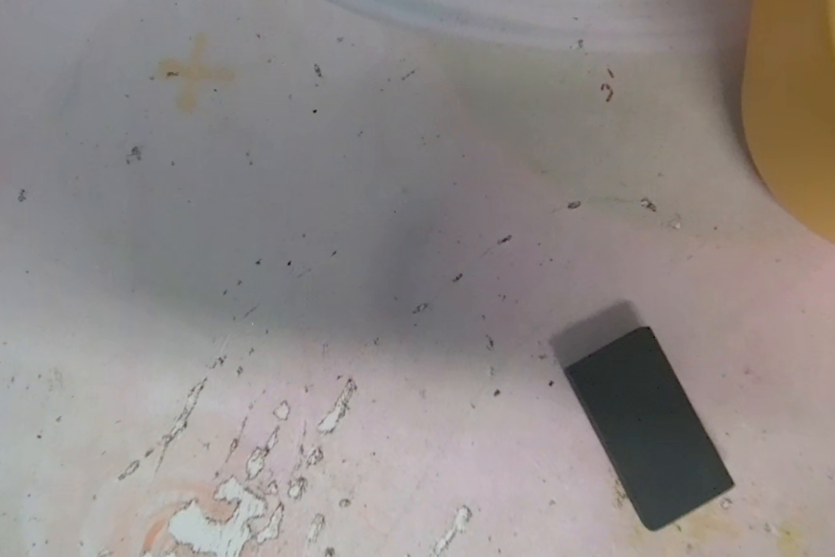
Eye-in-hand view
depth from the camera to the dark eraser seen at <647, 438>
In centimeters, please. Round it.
The camera is 17 centimeters from the dark eraser seen at <647, 438>.
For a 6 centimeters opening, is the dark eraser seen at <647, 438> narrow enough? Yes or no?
Yes
